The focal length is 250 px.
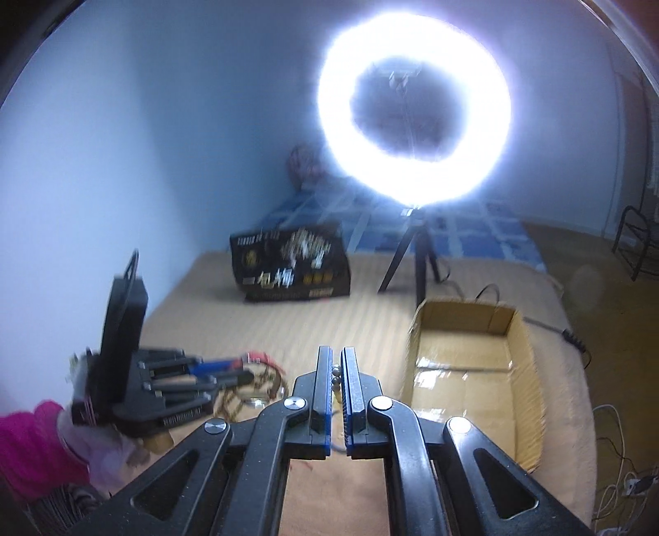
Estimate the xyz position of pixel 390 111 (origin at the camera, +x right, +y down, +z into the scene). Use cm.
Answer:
(8.3, -24.4, 28.7)

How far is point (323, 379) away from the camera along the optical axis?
0.308 ft

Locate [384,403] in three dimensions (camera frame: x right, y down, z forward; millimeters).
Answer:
(18, 39, 77)

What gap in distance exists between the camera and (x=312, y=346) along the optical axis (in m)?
0.424

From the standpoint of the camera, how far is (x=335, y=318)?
1.543 ft

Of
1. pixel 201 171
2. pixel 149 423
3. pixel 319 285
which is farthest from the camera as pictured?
pixel 201 171

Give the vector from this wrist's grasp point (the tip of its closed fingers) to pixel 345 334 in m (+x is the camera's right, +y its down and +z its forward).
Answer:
(0.023, 0.047, 0.306)

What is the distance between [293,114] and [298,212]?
0.623 metres

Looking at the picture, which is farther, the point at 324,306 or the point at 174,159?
the point at 174,159

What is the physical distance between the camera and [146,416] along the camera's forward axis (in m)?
0.121

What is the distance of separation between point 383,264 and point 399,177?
27.0cm

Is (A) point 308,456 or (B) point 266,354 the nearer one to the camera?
(A) point 308,456

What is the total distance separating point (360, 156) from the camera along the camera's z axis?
33.9cm

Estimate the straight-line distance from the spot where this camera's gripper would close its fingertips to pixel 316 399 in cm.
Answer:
4.7

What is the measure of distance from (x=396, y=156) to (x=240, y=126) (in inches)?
31.18

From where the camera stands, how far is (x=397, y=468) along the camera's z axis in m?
0.049

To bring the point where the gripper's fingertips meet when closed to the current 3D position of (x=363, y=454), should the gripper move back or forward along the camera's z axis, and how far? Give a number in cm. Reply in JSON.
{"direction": "back", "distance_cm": 6.3}

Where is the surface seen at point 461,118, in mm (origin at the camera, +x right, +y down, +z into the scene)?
(166, -213, 238)

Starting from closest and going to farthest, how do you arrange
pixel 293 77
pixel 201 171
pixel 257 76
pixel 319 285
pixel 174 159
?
pixel 319 285 → pixel 174 159 → pixel 201 171 → pixel 257 76 → pixel 293 77

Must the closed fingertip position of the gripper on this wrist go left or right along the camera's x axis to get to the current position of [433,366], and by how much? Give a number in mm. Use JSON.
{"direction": "right", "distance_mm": 149}

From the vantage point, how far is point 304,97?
1.181 metres

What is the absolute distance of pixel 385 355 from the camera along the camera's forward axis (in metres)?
0.384

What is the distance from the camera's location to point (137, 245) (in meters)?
0.523

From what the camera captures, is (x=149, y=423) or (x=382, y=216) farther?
(x=382, y=216)

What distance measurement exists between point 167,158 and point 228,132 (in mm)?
300

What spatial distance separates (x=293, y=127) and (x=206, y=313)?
1087mm

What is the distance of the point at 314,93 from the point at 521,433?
1.712m
